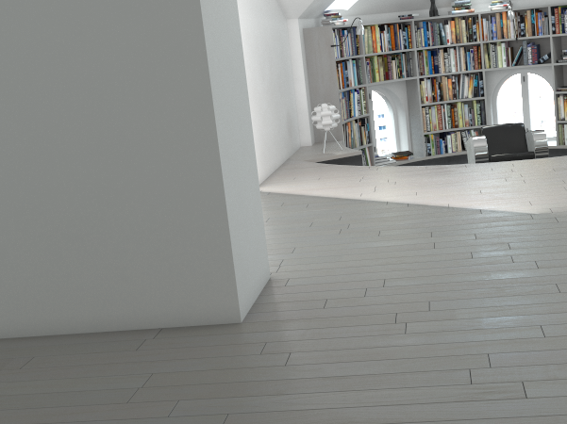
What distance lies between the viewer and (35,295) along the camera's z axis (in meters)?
3.93

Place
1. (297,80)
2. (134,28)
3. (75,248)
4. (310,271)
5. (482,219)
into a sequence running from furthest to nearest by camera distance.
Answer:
(297,80), (482,219), (310,271), (75,248), (134,28)

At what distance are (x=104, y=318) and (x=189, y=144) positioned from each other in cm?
91

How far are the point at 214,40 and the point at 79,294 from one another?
1306mm

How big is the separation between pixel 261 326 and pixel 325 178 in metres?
3.78

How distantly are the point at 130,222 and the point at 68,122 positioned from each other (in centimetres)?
52

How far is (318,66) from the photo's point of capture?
984cm

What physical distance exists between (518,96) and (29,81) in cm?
3263

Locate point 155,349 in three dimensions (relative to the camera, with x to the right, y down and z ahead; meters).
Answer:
(-0.54, 0.58, 3.60)

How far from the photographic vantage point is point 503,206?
5.45 metres

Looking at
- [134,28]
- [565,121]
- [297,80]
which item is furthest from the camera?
[565,121]

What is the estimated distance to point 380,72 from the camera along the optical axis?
10.9 m

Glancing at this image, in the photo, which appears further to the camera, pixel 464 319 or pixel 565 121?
pixel 565 121

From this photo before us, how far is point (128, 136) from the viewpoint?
369cm

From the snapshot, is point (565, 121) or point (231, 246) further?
point (565, 121)

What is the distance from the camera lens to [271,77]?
834 centimetres

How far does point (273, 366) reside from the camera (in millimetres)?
3242

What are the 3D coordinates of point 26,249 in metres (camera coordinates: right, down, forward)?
(-1.16, 0.17, 3.89)

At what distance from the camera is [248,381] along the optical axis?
10.3ft

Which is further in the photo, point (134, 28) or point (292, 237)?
point (292, 237)

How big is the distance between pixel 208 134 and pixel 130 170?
0.39 meters

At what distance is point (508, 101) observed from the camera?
34.2 meters

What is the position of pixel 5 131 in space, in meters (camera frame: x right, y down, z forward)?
(-1.22, -0.36, 3.78)
